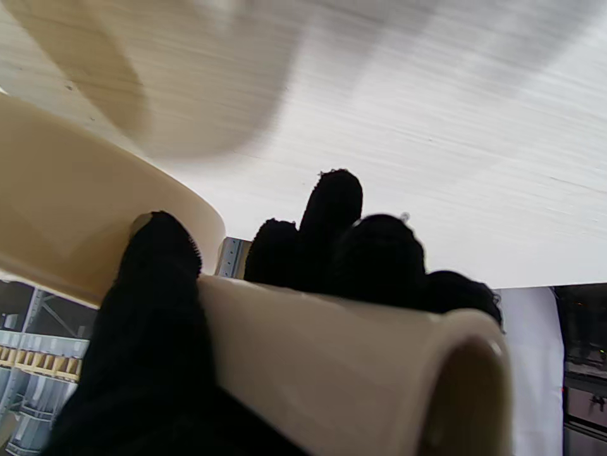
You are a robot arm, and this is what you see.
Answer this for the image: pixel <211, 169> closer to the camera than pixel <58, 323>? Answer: yes
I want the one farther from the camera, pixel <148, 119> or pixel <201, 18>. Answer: Probably pixel <148, 119>.
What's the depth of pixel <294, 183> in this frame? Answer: Around 31cm.
